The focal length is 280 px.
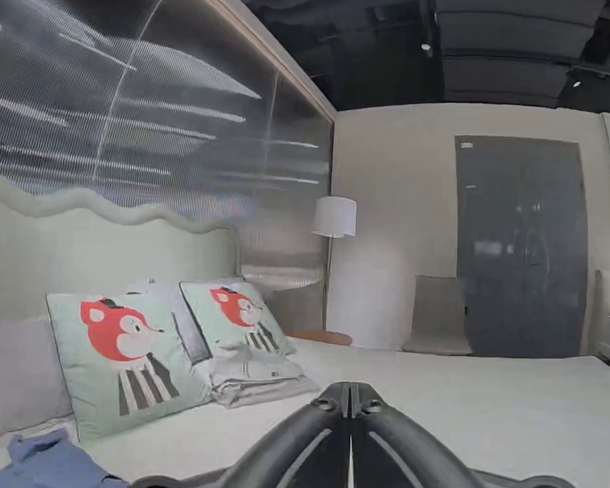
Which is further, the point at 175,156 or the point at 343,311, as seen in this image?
the point at 343,311

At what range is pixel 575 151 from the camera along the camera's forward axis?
1.89m

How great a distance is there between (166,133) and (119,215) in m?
0.50

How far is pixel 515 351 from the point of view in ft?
6.83

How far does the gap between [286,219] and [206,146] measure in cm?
99.1

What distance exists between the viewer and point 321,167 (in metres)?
2.96

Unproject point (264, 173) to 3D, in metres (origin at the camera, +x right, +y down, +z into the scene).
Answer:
(-0.313, -0.527, 2.064)

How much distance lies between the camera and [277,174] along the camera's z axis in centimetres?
221.8

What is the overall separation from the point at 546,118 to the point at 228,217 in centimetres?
328.6

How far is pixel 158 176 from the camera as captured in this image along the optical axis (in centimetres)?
124.0

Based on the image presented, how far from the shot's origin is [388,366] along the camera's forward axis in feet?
3.30

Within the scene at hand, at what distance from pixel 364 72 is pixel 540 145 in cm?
228.8

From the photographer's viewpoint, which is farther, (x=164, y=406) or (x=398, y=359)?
(x=398, y=359)

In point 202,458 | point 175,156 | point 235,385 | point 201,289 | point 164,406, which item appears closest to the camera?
point 202,458

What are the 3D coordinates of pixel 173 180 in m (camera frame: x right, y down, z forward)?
(-0.675, -0.324, 1.323)

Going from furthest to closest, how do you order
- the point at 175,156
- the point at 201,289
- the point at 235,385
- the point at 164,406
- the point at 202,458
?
1. the point at 175,156
2. the point at 201,289
3. the point at 235,385
4. the point at 164,406
5. the point at 202,458

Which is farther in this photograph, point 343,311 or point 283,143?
point 343,311

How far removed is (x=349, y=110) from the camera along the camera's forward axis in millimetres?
3148

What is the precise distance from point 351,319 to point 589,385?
7.948ft

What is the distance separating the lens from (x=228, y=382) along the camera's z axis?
2.503ft

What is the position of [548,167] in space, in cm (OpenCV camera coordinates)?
(243.7, -86.5, 204.6)

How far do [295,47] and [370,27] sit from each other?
1042 millimetres

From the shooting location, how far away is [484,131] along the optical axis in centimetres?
239.5
